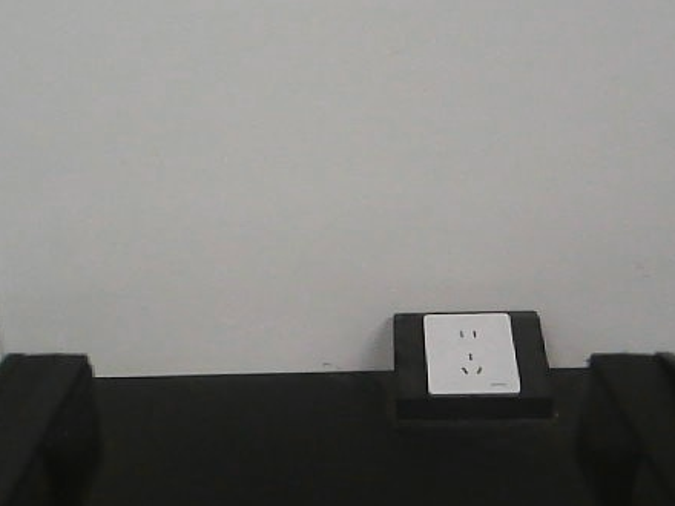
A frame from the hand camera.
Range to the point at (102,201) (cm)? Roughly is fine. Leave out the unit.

76

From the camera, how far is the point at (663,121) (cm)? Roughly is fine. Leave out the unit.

70

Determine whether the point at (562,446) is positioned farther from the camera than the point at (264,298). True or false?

false

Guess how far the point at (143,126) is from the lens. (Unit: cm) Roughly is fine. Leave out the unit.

73

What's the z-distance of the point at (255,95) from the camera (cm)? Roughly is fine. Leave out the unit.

71

